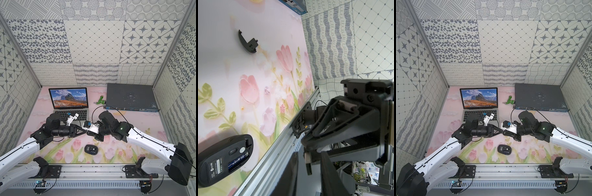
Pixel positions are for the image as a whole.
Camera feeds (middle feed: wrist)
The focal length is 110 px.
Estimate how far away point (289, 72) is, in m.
0.45
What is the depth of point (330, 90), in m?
0.79
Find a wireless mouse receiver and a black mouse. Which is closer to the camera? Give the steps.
Wireless mouse receiver: pixel (308, 161), depth: about 10.3 cm
Black mouse: pixel (223, 161), depth: about 18.5 cm
Comparison: 10.3 < 18.5
Closer: wireless mouse receiver
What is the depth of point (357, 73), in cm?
68.0
